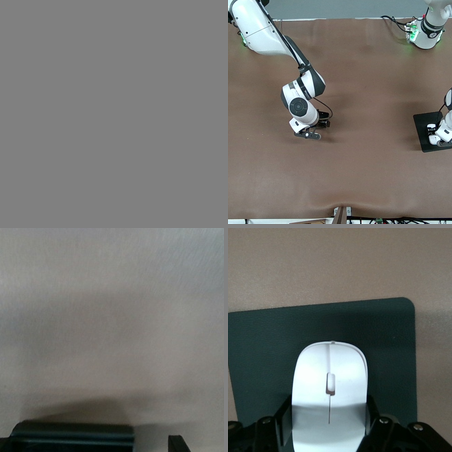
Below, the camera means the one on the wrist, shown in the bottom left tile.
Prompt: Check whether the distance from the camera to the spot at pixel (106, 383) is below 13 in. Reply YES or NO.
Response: YES

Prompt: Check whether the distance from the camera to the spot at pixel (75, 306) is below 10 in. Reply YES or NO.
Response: YES

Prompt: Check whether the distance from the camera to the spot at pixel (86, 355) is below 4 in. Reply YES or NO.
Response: NO

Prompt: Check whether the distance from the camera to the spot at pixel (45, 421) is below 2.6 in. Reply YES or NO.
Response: NO

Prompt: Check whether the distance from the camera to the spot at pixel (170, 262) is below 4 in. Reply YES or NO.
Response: NO

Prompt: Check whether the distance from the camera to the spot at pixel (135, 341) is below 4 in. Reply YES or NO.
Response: NO

